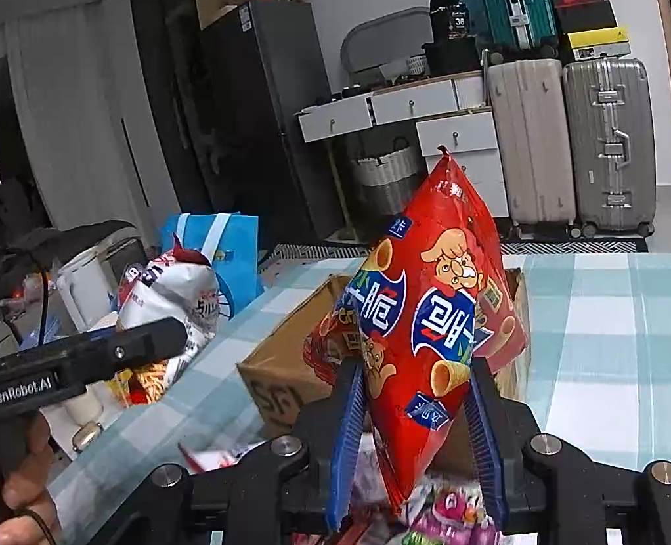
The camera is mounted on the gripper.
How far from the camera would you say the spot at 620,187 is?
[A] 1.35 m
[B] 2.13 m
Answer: [A] 1.35 m
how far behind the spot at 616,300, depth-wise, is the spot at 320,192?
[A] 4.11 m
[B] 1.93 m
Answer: [B] 1.93 m
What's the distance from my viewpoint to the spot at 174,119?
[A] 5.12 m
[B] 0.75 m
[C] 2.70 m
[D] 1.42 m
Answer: [C] 2.70 m
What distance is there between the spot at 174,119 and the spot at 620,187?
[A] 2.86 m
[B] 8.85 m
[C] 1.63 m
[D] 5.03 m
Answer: [A] 2.86 m
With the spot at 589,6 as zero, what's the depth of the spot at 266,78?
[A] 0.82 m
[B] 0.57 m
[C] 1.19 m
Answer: [A] 0.82 m
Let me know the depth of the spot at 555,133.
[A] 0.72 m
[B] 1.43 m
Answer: [B] 1.43 m
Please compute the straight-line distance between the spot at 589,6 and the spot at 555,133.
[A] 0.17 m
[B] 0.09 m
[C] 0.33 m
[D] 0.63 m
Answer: [D] 0.63 m
